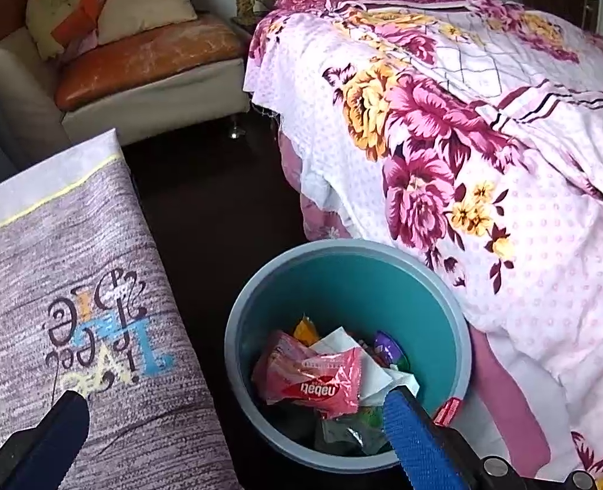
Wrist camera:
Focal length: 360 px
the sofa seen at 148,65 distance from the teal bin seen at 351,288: 99.1 cm
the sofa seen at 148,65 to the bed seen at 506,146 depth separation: 67.9 cm
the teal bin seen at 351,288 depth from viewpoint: 42.3 cm
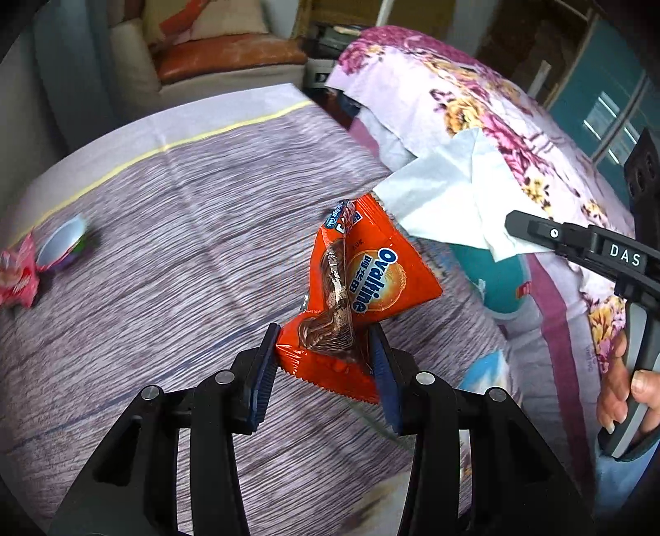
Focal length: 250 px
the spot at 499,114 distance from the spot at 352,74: 42.6 cm
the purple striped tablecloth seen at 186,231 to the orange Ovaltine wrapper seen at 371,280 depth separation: 8.9 cm
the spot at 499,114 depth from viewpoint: 37.6 cm
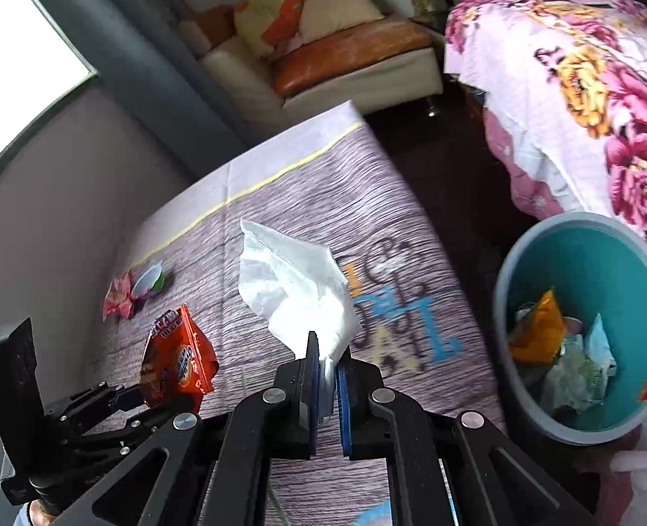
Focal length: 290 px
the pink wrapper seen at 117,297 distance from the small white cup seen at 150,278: 10.7 cm
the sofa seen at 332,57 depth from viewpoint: 89.1 cm
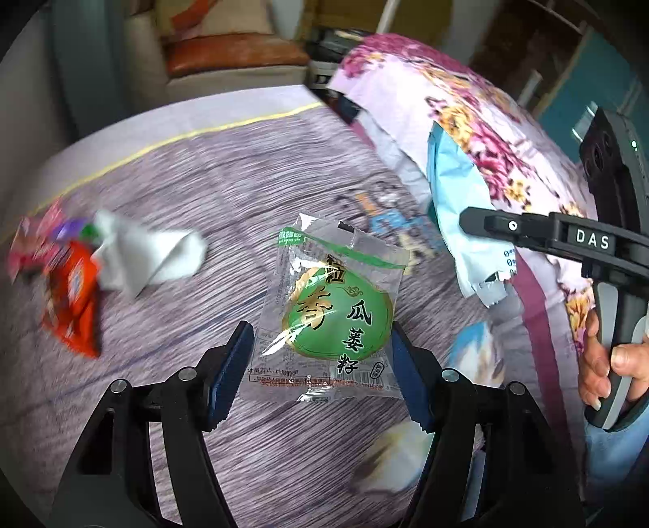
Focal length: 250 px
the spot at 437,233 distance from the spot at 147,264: 31.5 cm
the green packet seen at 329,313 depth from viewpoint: 10.5 cm
